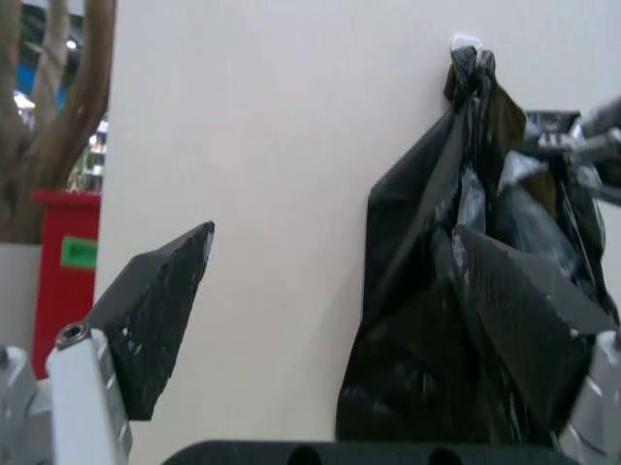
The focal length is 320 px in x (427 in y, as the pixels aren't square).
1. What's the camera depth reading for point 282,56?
47.7 cm.
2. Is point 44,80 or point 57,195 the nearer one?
Point 57,195.
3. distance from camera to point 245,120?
47.3 cm.
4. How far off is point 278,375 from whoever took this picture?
48.7 cm.
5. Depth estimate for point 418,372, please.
46.7 cm.
